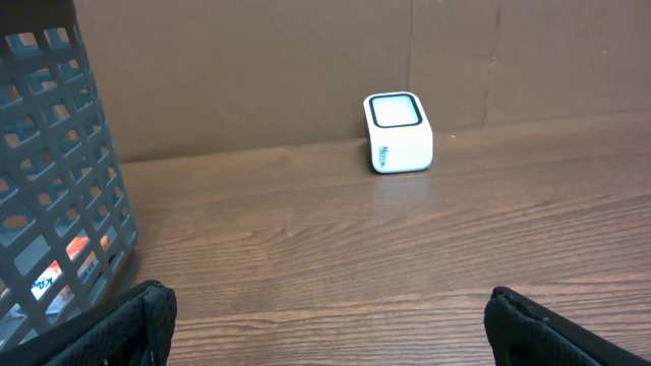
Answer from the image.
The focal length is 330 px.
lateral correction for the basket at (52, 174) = left
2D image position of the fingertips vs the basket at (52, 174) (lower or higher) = lower
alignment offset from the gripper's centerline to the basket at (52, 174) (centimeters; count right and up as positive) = (-18.8, -2.0)
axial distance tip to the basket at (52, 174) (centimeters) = 13.3
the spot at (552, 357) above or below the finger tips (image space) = below
